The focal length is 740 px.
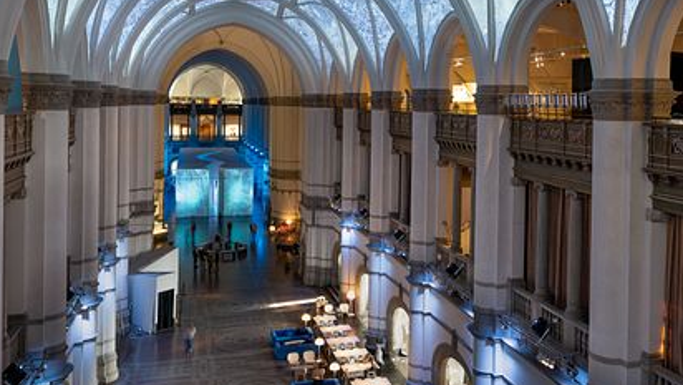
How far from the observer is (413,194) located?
19.2 metres

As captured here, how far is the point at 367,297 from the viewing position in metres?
25.0

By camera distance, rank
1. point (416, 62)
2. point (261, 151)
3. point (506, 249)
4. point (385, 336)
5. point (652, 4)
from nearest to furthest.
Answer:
point (652, 4), point (506, 249), point (416, 62), point (385, 336), point (261, 151)

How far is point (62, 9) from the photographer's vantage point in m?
12.3

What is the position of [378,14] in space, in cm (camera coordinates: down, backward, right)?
(-527, -2188, 112)

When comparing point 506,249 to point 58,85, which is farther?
point 506,249

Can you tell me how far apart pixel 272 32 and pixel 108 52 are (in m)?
12.3

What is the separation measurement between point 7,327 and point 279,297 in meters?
17.5

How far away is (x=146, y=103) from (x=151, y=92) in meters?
0.63

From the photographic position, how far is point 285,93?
37.7 metres

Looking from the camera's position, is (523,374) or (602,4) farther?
(523,374)

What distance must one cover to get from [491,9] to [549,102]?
2271mm

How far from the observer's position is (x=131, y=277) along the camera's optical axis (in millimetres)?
23677

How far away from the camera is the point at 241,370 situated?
68.6 ft

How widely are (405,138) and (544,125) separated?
8.48 metres

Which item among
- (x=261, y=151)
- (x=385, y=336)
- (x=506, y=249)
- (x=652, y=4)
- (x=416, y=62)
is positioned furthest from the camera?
(x=261, y=151)

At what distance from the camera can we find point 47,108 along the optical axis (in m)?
12.2

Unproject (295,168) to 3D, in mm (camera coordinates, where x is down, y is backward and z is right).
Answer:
(-1195, -36864, -2244)

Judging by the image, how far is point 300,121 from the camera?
1420 inches

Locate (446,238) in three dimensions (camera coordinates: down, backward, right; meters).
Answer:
(1.19, -19.32, 2.77)

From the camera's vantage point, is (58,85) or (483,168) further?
(483,168)

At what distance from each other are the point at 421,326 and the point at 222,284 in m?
13.1

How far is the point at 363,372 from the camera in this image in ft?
64.5
